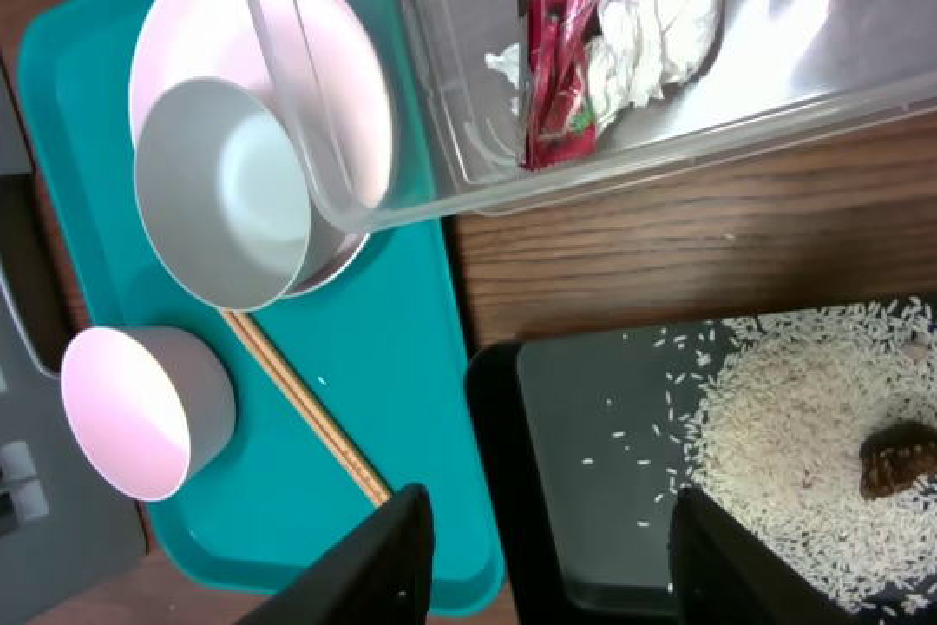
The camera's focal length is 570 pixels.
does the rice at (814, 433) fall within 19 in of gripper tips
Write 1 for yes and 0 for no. 1
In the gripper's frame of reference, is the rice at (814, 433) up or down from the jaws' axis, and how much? down 3.6 in
